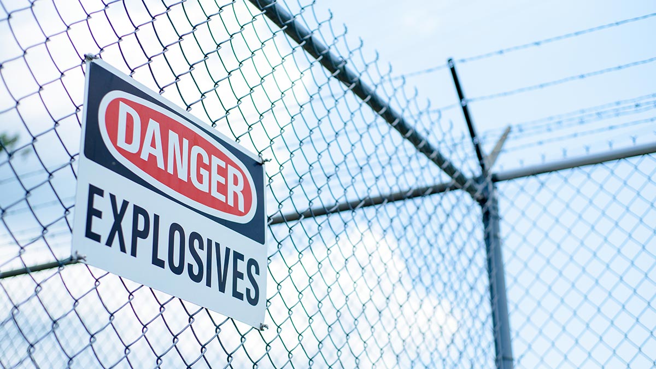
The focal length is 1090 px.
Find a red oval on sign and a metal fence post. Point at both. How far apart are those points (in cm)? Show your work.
Red oval on sign: at (176, 157), depth ≈ 219.1 cm
Metal fence post: at (491, 239), depth ≈ 390.9 cm
Gap across the image ≈ 93.2 cm
Depth gap = 390.9 - 219.1 = 171.8 cm
Straight-line distance = √(gap across the image² + depth gap²) = √(93.2² + 171.8²) = 195.5 cm
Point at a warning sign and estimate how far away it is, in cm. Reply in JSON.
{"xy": [168, 199], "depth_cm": 214.0}
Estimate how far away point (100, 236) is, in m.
1.96
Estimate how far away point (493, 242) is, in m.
3.89
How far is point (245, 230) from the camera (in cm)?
233.9
